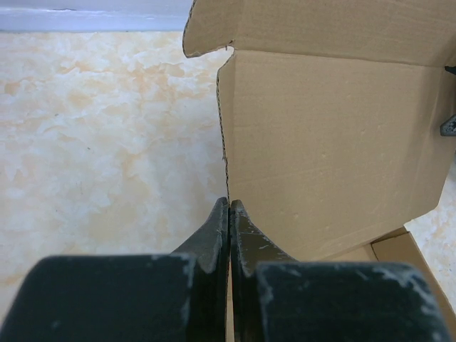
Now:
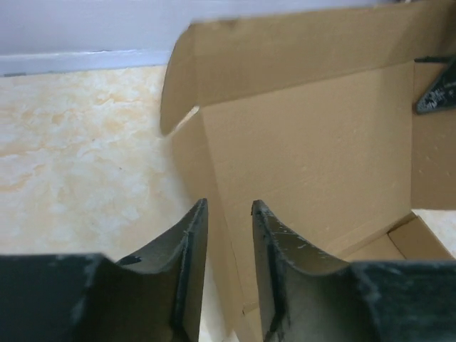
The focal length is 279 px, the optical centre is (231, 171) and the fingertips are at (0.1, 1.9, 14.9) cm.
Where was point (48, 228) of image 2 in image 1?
[4, 215]
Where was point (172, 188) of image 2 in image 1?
[147, 171]
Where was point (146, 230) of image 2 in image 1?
[118, 218]
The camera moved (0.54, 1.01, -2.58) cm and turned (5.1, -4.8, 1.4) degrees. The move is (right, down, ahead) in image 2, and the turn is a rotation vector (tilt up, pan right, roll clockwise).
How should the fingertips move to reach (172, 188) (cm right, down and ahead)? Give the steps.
In image 1: (147, 171)
Lens distortion: small
With the camera's turn undone = (147, 171) rotated by (-5.1, 4.8, -1.4) degrees = (172, 197)
Shift in y = 197 − 188 = 9 px, too small to triangulate
Depth by eye ≈ 36.3 cm
Right of the camera = (x − centre x) × depth ÷ focal length = (172 − 231) × 36.3 ÷ 279 = -7.7 cm
Down from the camera = (y − centre y) × depth ÷ focal length = (188 − 171) × 36.3 ÷ 279 = 2.2 cm
From the fingertips = (right, down, depth) − fingertips = (-7.7, 2.2, 36.3) − (0.1, 1.9, 14.9) = (-7.8, 0.3, 21.4) cm
Between the fingers? no
